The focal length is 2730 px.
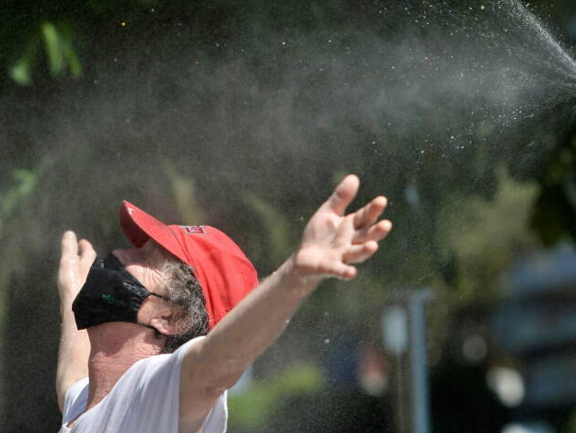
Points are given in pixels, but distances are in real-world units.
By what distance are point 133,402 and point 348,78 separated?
12.1 feet

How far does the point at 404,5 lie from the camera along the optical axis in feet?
26.3

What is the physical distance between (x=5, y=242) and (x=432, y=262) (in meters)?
1.51

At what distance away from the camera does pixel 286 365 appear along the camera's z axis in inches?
352

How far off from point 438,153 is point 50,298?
1.51 metres

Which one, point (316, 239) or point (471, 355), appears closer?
point (316, 239)

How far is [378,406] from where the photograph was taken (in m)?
49.3

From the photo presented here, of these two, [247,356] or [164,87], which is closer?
[247,356]

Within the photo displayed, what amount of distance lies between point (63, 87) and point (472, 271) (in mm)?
38974

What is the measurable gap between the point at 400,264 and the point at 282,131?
62 centimetres

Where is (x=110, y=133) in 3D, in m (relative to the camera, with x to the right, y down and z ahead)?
(-0.56, -0.26, 8.70)

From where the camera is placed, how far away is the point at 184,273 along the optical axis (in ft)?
16.5

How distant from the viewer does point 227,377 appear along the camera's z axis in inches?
167

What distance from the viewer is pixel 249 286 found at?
210 inches

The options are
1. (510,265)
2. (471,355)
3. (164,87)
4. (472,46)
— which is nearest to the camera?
(472,46)

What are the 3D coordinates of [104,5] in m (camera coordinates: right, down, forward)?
(-0.54, -0.62, 8.05)

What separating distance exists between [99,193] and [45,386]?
0.64 meters

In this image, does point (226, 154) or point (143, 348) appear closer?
point (143, 348)

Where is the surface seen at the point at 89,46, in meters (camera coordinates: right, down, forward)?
(-0.60, -0.51, 8.25)

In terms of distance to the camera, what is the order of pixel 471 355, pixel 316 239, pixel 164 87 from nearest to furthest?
pixel 316 239
pixel 164 87
pixel 471 355

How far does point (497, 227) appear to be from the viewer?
4938 cm

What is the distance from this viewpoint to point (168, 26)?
832 centimetres

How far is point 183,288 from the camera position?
504cm
